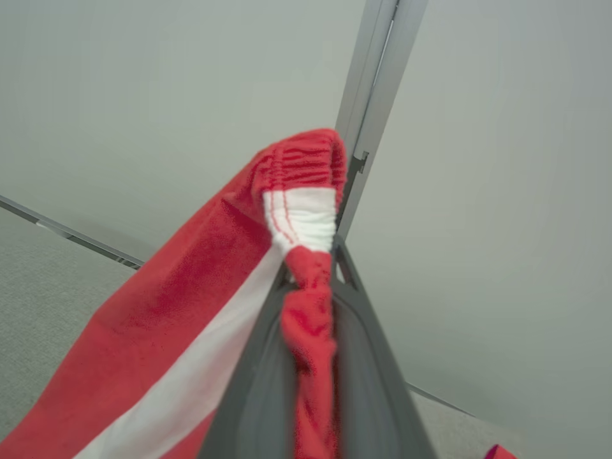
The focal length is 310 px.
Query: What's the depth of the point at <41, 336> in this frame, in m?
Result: 0.288 meters.
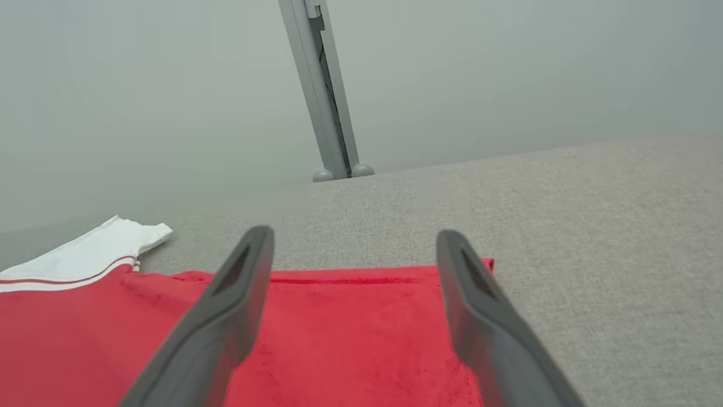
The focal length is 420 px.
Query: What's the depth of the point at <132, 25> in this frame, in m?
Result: 0.631 meters.
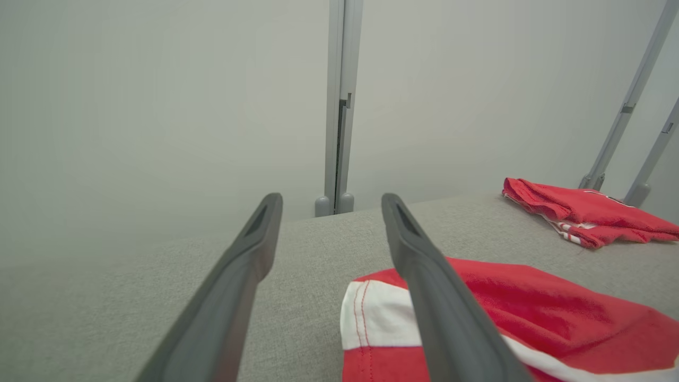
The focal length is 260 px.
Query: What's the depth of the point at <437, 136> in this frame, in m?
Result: 0.711 meters.
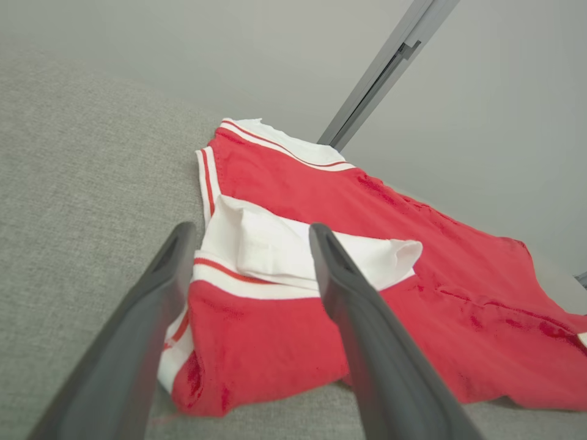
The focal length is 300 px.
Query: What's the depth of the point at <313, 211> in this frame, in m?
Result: 0.241 meters.
